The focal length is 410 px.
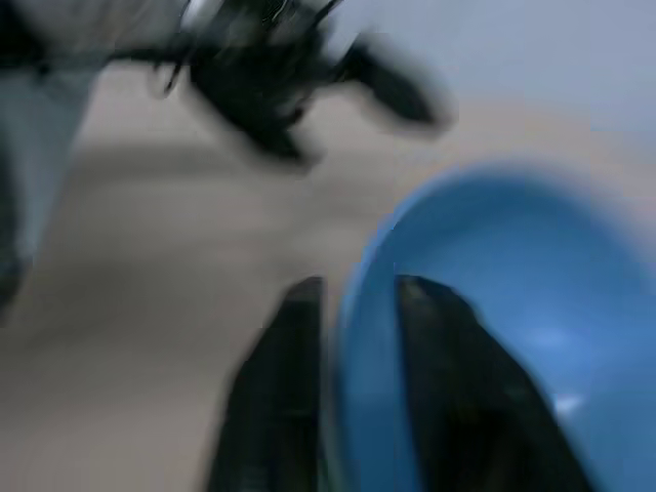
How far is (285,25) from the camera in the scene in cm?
19.1

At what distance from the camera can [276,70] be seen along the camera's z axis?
196mm

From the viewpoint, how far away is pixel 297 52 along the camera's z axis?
0.648ft

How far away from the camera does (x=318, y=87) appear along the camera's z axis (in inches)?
8.38

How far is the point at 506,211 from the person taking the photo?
0.139 metres

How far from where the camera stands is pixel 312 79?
0.207 m

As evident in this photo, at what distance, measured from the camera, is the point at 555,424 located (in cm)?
6.3

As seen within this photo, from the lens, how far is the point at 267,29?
188mm
